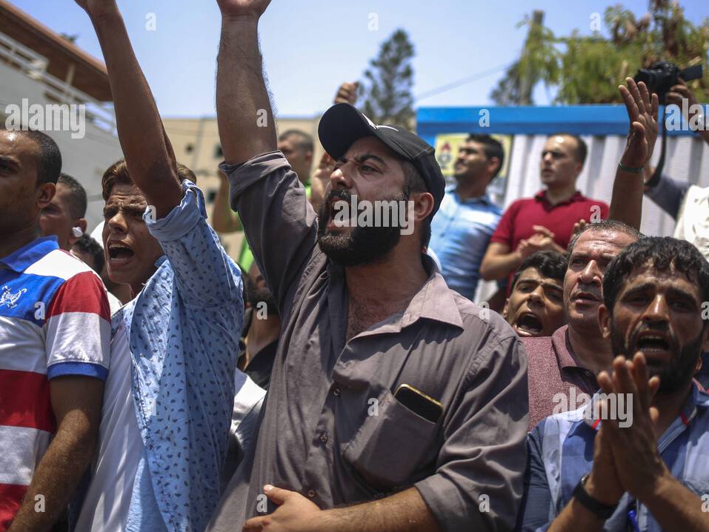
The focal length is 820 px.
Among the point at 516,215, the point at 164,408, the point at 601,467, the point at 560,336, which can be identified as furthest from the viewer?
the point at 516,215

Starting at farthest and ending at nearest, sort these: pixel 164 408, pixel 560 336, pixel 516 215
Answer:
pixel 516 215
pixel 560 336
pixel 164 408

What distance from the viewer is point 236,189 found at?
9.37 ft

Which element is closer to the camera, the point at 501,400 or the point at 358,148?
the point at 501,400

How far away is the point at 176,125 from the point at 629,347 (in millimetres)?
41289

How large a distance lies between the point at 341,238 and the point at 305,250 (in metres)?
0.28

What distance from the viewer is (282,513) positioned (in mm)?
2354

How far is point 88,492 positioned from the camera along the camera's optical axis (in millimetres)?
2802

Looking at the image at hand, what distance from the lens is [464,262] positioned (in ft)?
19.0

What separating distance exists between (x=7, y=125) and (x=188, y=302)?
56.9 inches

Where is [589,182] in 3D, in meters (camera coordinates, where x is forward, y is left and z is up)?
(6.98, -2.01, 0.71)

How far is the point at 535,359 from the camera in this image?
11.1ft

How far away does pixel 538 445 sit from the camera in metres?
2.63

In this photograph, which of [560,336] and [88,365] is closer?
[88,365]

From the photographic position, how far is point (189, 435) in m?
2.73

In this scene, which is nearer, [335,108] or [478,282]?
[335,108]

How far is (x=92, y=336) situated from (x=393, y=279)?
3.47 feet

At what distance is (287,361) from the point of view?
8.99 feet

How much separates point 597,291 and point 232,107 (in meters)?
1.62

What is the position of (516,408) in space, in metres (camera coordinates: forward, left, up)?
(2.52, -0.49, -0.44)

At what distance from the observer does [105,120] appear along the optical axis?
19.9 m

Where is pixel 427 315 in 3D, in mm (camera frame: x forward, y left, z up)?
(2657, -237, -159)

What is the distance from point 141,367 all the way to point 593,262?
184 cm
